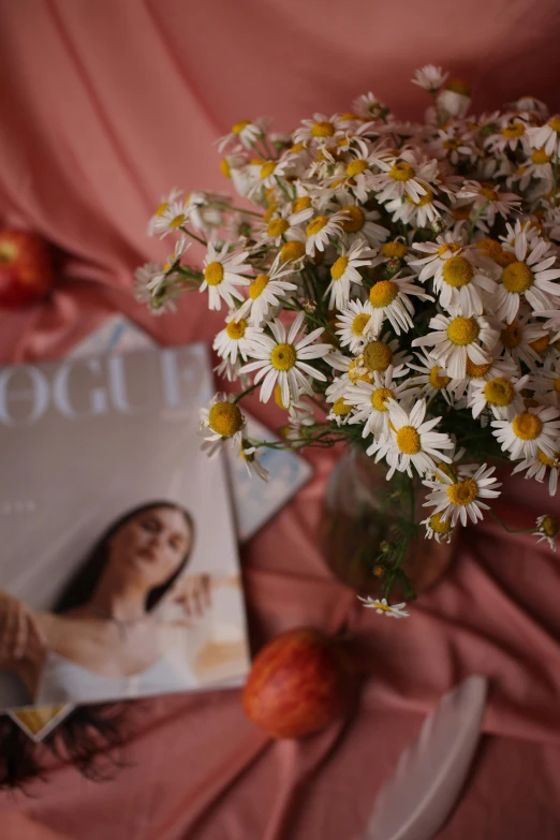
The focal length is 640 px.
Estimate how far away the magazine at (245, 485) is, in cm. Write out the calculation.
Edge pixels: (107, 319), (280, 508)
True size: about 29.4 cm
Apparent size = sqrt((280 - 107)^2 + (508 - 319)^2) = 256 px
Distance = focal length * true size / apparent size = 640 * 29.4 / 256 = 73.5 cm
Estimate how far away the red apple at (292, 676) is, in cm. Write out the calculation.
Edge pixels: (245, 683), (353, 683)
True size: about 9.5 cm
Apparent size = 353 - 245 = 108 px
Distance = focal length * true size / apparent size = 640 * 9.5 / 108 = 56.3 cm
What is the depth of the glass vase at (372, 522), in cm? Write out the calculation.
Edge pixels: (329, 476), (436, 583)
True size: about 14.8 cm
Apparent size = sqrt((436 - 329)^2 + (583 - 476)^2) = 151 px
Distance = focal length * true size / apparent size = 640 * 14.8 / 151 = 62.7 cm
